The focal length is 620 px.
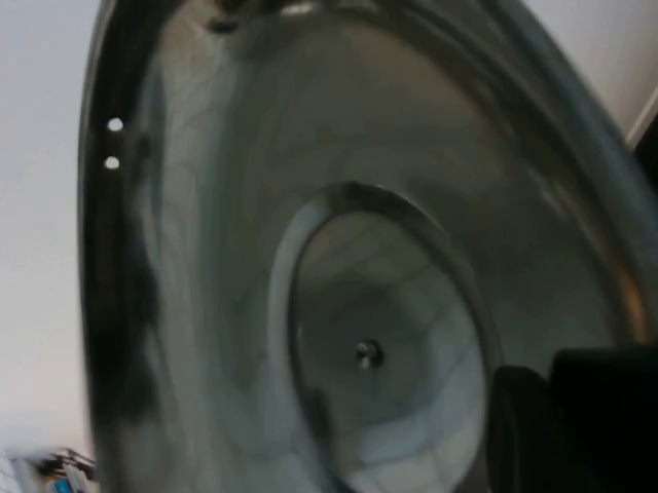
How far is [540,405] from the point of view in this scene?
0.304 feet

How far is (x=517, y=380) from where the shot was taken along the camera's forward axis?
4.05 inches
